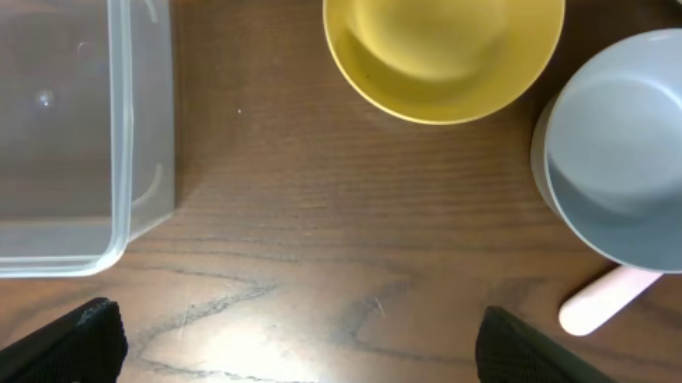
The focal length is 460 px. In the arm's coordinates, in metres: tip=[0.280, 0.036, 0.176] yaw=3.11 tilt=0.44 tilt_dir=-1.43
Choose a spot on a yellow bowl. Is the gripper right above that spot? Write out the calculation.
Yellow bowl: pixel (445, 0)
Where the gripper would land: (318, 231)
Gap right in the image ≈ 0.075 m
Gap up in the image ≈ 0.138 m
Image right, in the arm's axes = (cos(yaw), sin(yaw)) = (cos(3.11), sin(3.11)) = (-1.000, 0.032)
Image up, in the arm's axes = (-sin(yaw), cos(yaw)) = (-0.032, -1.000)
Move = gap right × image right + gap up × image up = 0.075 × (-1.000, 0.032) + 0.138 × (-0.032, -1.000) = (-0.079, -0.136) m
Target = tip + move = (0.280, 0.036) + (-0.079, -0.136) = (0.201, -0.100) m
Length of the move = √((-0.079)² + (-0.136)²) = 0.157 m
Lined up (within 0.02 m)? 0.157 ≥ 0.02, so no
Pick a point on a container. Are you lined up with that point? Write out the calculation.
Container: pixel (11, 44)
Where the gripper would land: (318, 231)
Gap right in the image ≈ -0.199 m
Gap up in the image ≈ 0.118 m
Image right, in the arm's axes = (cos(yaw), sin(yaw)) = (cos(3.11), sin(3.11)) = (-1.000, 0.032)
Image up, in the arm's axes = (-sin(yaw), cos(yaw)) = (-0.032, -1.000)
Move = gap right × image right + gap up × image up = -0.199 × (-1.000, 0.032) + 0.118 × (-0.032, -1.000) = (0.195, -0.124) m
Target = tip + move = (0.280, 0.036) + (0.195, -0.124) = (0.475, -0.088) m
Length of the move = √(0.195² + (-0.124)²) = 0.231 m
Lined up (within 0.02 m)? 0.231 ≥ 0.02, so no
